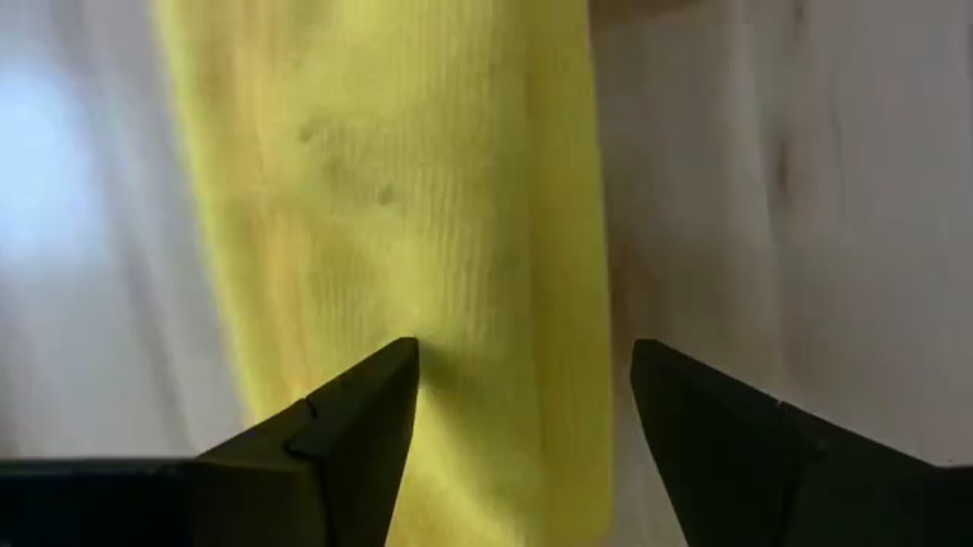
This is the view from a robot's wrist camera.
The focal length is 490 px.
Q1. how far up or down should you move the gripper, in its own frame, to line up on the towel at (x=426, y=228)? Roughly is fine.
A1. 3 cm up

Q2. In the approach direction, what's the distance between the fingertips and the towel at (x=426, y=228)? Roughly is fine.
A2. 1 cm

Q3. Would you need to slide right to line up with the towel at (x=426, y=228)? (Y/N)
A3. N

